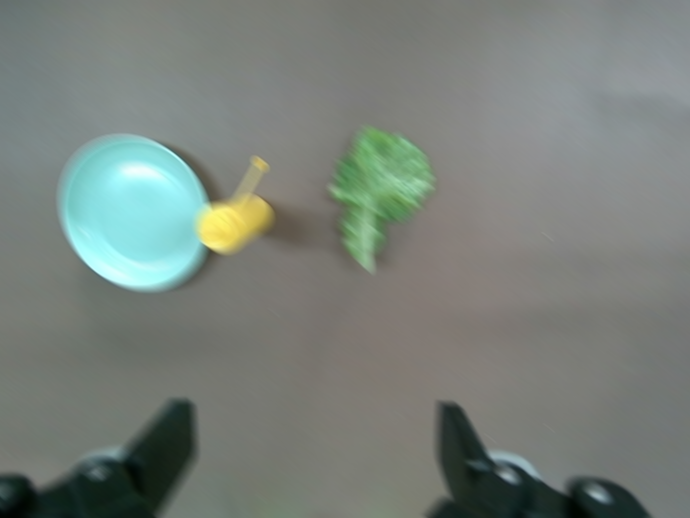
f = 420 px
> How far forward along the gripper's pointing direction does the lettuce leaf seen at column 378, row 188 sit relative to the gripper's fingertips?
To be level with the lettuce leaf seen at column 378, row 188, the gripper must still advance 371 mm.
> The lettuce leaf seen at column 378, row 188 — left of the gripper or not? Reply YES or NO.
NO
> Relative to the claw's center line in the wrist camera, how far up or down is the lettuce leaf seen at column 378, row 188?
On the wrist cam picture, the lettuce leaf seen at column 378, row 188 is away from where the fingers aim, vertically, by 106 mm up.
